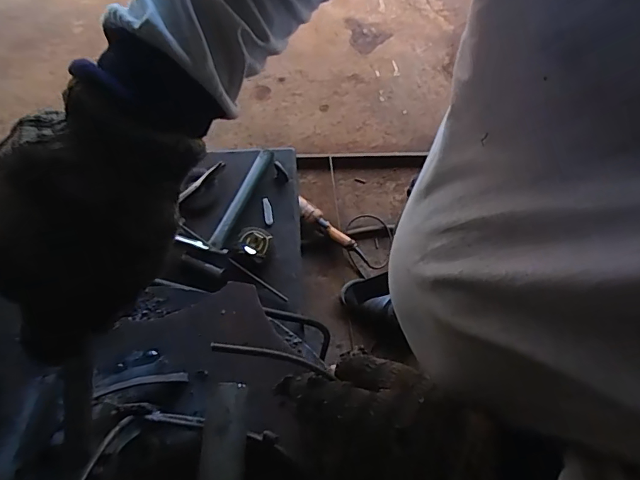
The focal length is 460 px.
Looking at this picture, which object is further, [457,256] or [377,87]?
[377,87]

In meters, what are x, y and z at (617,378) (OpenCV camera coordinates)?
(0.133, 0.062, 0.200)

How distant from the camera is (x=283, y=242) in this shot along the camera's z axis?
2.531 ft

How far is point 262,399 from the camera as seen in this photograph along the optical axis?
403 millimetres

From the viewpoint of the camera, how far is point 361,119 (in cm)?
150.3

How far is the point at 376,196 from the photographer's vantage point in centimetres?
138.2

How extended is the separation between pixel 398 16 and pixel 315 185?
0.901 meters

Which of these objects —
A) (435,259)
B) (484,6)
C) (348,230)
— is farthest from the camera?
(348,230)

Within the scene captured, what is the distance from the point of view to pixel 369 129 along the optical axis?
4.876ft

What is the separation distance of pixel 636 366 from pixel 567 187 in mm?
83

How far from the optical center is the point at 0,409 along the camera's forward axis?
1.299 ft

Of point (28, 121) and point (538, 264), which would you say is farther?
point (28, 121)

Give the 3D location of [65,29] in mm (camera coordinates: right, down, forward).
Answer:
(-969, -803, 1781)

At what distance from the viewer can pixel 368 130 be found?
58.42 inches

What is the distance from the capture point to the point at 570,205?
0.206m

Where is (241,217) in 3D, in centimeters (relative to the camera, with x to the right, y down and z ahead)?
(-13.2, -3.8, 77.8)

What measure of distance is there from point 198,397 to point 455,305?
24.3cm

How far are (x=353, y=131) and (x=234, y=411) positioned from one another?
4.086ft

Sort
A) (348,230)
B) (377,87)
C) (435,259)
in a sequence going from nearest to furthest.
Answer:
1. (435,259)
2. (348,230)
3. (377,87)

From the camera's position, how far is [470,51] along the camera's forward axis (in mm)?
245

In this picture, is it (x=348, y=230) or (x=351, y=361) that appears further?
(x=348, y=230)

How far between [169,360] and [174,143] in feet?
0.780

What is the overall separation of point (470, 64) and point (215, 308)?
0.984 ft
